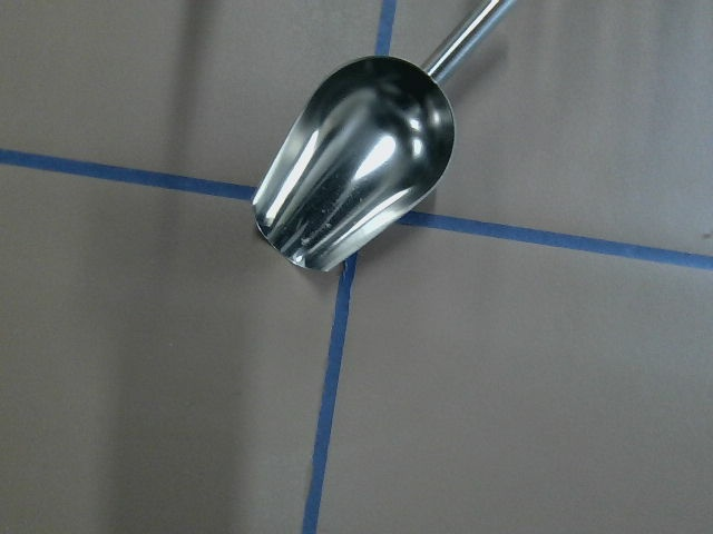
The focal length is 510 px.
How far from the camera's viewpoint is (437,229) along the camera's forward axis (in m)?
0.367

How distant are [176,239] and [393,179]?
0.154m

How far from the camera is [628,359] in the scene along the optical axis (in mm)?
376

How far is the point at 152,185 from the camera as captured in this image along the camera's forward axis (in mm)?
353

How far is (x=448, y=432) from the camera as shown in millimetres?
367

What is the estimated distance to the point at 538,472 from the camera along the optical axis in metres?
0.371

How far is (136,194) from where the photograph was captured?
0.352 m

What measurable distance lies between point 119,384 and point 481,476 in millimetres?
261

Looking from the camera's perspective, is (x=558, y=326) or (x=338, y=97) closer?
(x=338, y=97)

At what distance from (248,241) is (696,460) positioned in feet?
1.197

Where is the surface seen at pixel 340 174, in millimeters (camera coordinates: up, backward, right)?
(61, -342, -12)

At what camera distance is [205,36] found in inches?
14.00

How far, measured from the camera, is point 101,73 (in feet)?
1.150

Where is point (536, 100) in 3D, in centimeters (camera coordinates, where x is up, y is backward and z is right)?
(11.9, -37.2, 12.9)

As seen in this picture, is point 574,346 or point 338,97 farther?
point 574,346

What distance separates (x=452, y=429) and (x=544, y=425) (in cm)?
6.7

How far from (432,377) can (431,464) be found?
6.2 cm

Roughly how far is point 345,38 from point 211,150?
0.123 m

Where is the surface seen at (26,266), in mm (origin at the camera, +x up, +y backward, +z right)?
(-1, -347, -224)

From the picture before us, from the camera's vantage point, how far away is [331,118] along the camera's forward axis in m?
0.338
